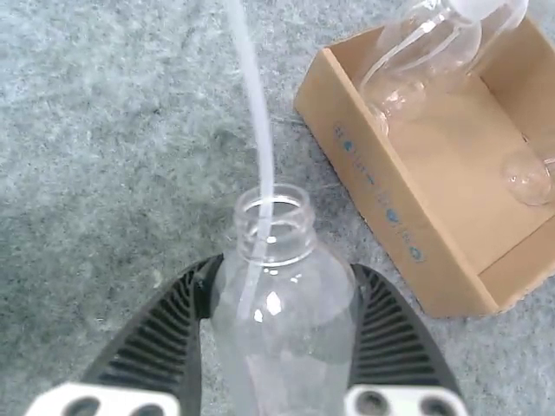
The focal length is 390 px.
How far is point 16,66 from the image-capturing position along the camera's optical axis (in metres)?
0.22

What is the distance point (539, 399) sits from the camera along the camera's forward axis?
0.763 ft

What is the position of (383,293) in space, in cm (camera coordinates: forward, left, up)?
(11.2, -2.8, -2.4)

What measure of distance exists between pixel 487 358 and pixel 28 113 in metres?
0.30

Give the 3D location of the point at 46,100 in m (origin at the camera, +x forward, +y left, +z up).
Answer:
(0.217, 0.133, 0.060)

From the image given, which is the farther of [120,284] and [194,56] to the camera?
[194,56]

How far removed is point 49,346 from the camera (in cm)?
18.3

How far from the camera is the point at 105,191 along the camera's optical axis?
20.9cm

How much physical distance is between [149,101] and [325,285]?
17.3cm

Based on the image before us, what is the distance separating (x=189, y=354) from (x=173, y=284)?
0.081ft

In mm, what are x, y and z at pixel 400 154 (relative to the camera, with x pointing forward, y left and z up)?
(261, -76, 36)

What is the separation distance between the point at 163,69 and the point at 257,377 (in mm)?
196

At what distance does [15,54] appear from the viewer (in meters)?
0.22

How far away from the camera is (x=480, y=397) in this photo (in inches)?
8.87

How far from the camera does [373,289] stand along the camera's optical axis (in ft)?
0.38

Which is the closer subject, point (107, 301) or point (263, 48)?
point (107, 301)

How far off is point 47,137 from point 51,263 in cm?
6.9

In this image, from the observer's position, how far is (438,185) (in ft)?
0.85

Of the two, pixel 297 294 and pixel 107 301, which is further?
pixel 107 301

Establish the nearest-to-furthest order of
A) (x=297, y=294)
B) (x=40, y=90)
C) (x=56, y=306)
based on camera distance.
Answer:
(x=297, y=294) < (x=56, y=306) < (x=40, y=90)

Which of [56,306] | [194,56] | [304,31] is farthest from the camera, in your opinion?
[304,31]

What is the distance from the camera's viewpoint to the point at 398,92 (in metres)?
0.27

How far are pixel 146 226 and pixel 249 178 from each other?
0.207 feet
